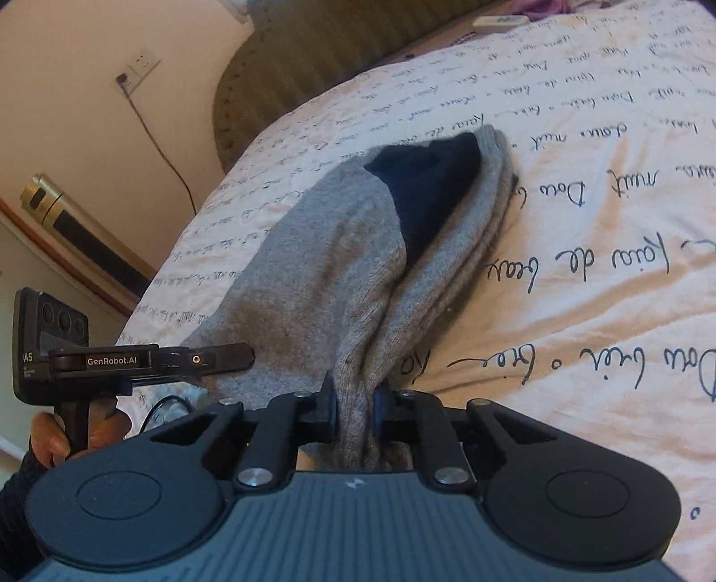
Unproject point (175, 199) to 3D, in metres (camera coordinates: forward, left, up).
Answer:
(0.937, 0.593, 0.329)

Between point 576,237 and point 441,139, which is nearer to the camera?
point 576,237

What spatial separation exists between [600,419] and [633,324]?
49mm

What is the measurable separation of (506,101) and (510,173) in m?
0.142

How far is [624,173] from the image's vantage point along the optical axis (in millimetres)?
154

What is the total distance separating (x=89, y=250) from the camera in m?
0.762

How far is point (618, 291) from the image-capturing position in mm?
128

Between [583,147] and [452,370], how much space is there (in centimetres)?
19.6

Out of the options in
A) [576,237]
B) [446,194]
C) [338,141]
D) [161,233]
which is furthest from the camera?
[161,233]

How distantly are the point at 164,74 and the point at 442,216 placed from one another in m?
1.064

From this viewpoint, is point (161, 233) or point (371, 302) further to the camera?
point (161, 233)

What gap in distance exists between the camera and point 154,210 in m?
0.910

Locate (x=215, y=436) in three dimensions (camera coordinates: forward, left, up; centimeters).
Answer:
(6.7, 3.2, -3.1)

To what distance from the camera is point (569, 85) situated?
23.3 centimetres

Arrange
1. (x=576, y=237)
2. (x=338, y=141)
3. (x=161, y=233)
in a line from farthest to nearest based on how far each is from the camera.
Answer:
(x=161, y=233) → (x=338, y=141) → (x=576, y=237)

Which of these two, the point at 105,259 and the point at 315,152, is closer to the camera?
the point at 315,152

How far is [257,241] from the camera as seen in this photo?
1.327ft

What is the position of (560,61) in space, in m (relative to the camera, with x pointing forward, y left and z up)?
(0.261, -0.244, 0.285)

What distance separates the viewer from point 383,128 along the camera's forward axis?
0.394m

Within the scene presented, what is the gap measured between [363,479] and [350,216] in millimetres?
199

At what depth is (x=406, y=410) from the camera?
3.66 inches

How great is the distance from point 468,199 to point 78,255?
1092 mm

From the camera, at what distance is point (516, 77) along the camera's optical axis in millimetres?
294
